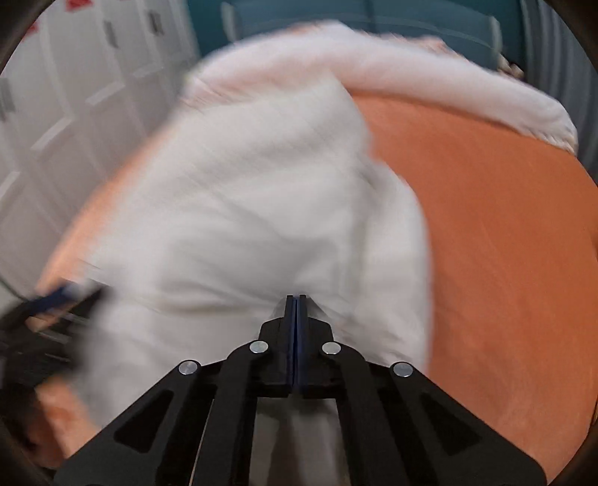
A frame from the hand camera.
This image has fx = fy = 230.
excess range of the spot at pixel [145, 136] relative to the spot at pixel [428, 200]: 846 millimeters.
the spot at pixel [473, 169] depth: 287 millimeters.
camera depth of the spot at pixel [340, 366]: 70 millimeters.
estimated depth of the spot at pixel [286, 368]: 73 millimeters.
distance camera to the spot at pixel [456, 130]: 381 millimeters.
